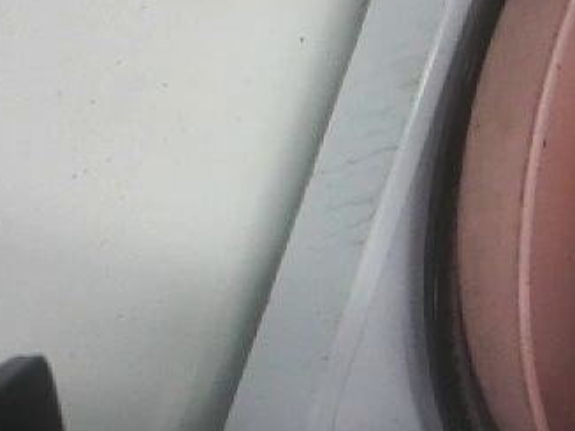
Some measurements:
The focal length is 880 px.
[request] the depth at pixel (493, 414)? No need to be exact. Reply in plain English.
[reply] Roughly 21 cm.
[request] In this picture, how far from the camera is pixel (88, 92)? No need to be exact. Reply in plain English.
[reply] Approximately 20 cm.
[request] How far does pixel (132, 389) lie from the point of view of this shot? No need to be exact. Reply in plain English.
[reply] Looks like 22 cm.
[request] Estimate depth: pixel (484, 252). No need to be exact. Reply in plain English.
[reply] Looks like 19 cm.
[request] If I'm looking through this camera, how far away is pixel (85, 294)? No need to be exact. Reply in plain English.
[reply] Somewhere near 21 cm.
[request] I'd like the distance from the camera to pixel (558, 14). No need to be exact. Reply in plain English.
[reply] Roughly 17 cm.
